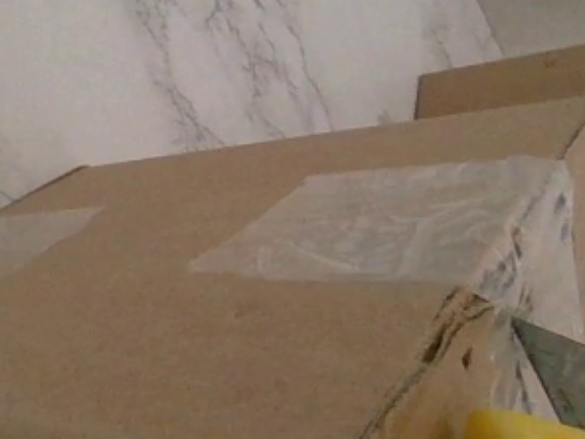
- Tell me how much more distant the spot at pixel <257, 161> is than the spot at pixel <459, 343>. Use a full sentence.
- The depth gap between the spot at pixel <459, 343> and the farther spot at pixel <257, 161> is 3 in.
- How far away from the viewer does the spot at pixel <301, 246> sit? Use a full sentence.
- The spot at pixel <301, 246> sits 5 in from the camera.
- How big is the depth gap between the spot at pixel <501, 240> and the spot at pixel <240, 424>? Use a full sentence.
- The spot at pixel <501, 240> sits deeper in the scene than the spot at pixel <240, 424>, by 1 in.
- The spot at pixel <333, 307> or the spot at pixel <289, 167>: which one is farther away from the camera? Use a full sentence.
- When the spot at pixel <333, 307> and the spot at pixel <289, 167> are compared by camera distance, the farther is the spot at pixel <289, 167>.
